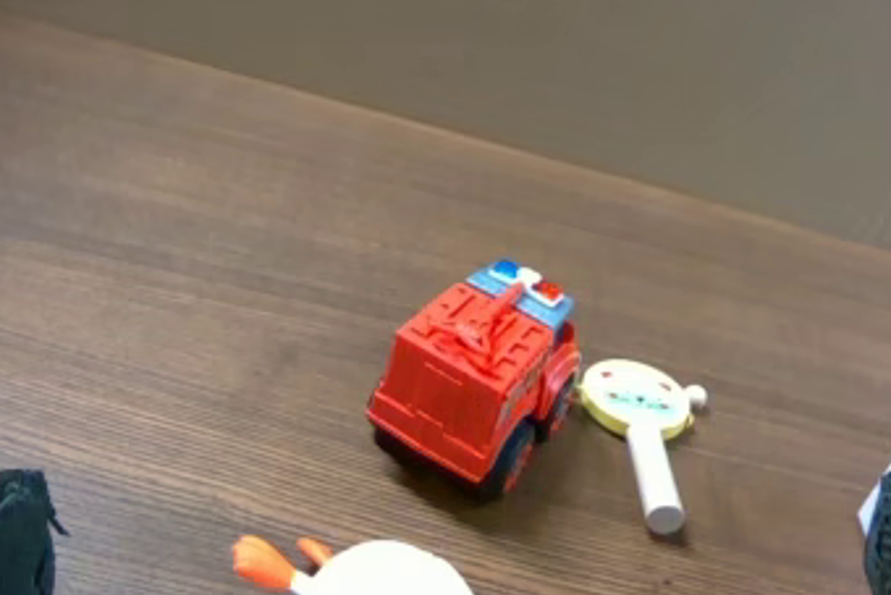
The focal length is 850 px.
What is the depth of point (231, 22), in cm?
61.4
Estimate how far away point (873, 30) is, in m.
0.555
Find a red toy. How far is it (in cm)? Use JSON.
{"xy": [483, 363], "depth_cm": 29.8}
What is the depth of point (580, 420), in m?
0.384
